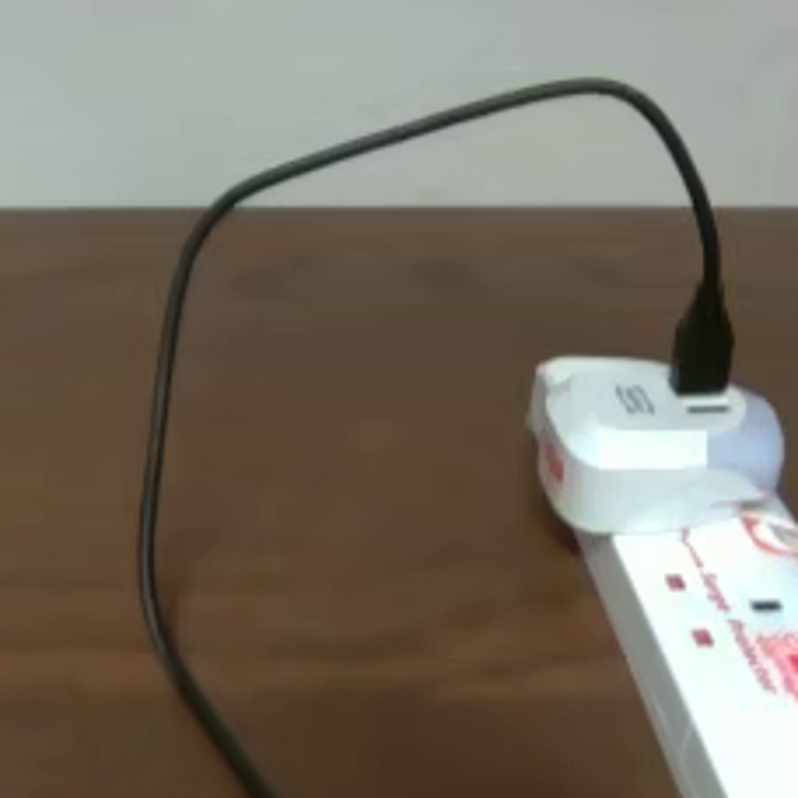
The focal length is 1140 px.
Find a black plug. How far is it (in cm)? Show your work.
Position in the image: (705, 334)
Edges: (703, 285), (703, 393)
Size in the image = 393 - 285 = 108 px
True size ≈ 3.3 cm
Depth = focal length · true size / size in the image = 1140 · 3.3 / 108 = 34.8 cm
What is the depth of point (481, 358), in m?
0.474
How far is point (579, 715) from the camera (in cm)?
31.0
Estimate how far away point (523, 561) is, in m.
0.364
